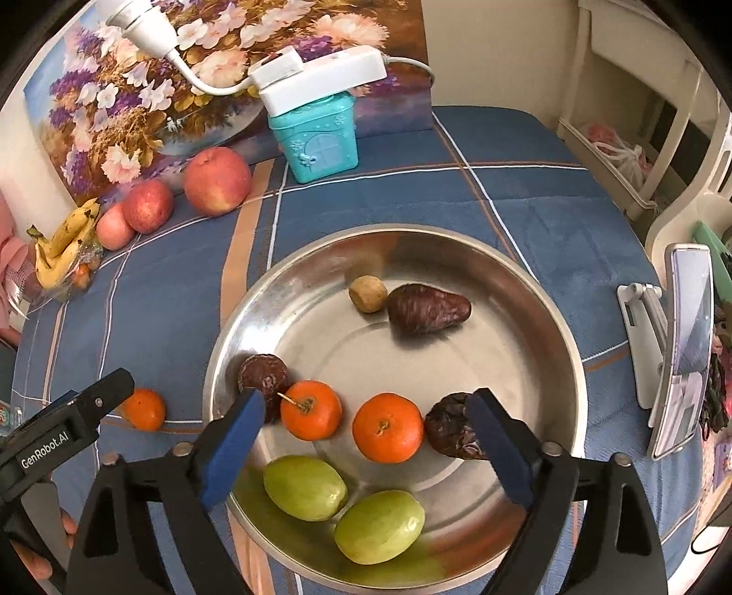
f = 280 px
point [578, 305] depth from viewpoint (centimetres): 17.5
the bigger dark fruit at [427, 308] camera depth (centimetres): 16.5
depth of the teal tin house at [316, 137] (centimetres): 22.2
